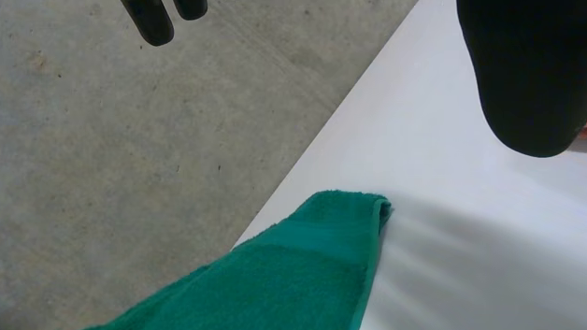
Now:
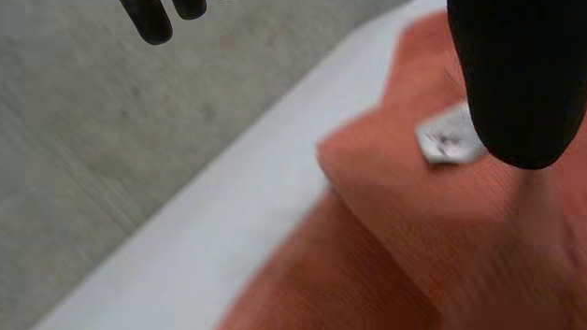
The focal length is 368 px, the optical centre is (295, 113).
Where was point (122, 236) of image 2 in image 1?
[326, 113]
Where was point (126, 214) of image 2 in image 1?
[325, 95]
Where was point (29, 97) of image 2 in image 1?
[238, 9]
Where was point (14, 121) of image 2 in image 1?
[233, 30]
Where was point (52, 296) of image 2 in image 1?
[288, 158]
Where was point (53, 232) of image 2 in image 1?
[278, 112]
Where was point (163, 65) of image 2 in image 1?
out of view
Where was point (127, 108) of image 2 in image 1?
[308, 7]
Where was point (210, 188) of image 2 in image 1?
[401, 57]
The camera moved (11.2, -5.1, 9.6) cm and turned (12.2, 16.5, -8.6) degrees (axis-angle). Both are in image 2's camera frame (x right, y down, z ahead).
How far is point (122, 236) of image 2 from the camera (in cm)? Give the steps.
Same point in image 1: (326, 113)
Lens distortion: small
Without the rotation = (326, 113) rotated by (-12.2, -16.5, 8.6) degrees = (212, 190)
Shift in x = 212 − 122 = 90 px
Pixels from centre = 212 − 295 = -83 px
Depth = (focal length × move right − pixels from centre × move ahead) / shift = (368 × 11.2 − (-83) × 9.6) / 90 = (4121.6 − (-796.8)) / 90 = 4918.4 / 90 = 54.6 cm
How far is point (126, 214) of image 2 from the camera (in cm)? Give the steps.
Same point in image 1: (325, 95)
Lens distortion: small
Without the rotation = (325, 95) rotated by (-12.2, -16.5, 8.6) degrees = (214, 171)
Shift in x = 214 − 126 = 88 px
Pixels from centre = 214 − 295 = -81 px
Depth = (focal length × move right − pixels from centre × move ahead) / shift = (368 × 11.2 − (-81) × 9.6) / 88 = (4121.6 − (-777.6)) / 88 = 4899.2 / 88 = 55.7 cm
